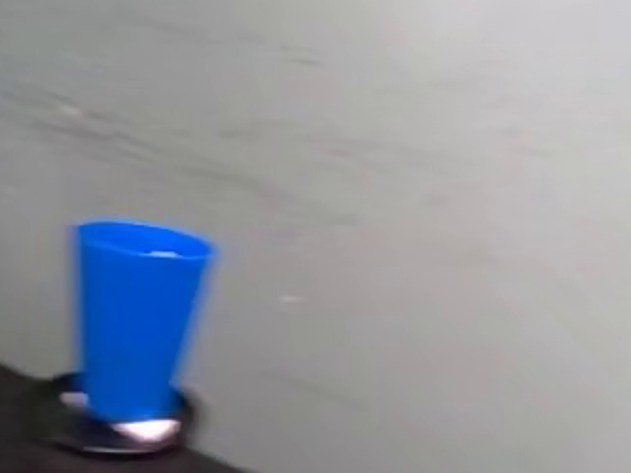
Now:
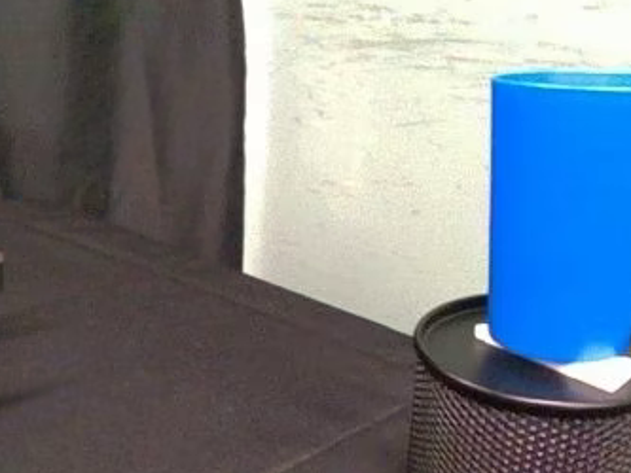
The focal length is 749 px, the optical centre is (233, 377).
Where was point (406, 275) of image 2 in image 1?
hidden
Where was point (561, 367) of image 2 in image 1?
[124, 425]
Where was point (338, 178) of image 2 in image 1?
[23, 242]
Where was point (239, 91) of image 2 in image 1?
out of view
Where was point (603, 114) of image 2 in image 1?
[136, 267]
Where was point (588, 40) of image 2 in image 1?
[223, 160]
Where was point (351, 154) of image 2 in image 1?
[36, 222]
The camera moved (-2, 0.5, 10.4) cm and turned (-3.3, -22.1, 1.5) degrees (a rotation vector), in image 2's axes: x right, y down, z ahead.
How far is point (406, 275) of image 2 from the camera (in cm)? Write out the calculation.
In image 1: hidden, so can't triangulate
Depth ≈ 85.3 cm
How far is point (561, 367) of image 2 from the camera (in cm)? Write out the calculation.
In image 1: (124, 425)
Lens distortion: small
Without the rotation = (124, 425) rotated by (3.3, 22.1, -1.5) degrees = (418, 381)
Shift in x = 418 - 561 = -143 px
Pixels from centre = 418 - 233 = 185 px
Depth = (focal length * move right - pixels from centre * move ahead) / shift = (749 * (-2) - 185 * 10.4) / (-143) = (-1498 - 1924) / (-143) = -3422 / (-143) = 23.9 cm
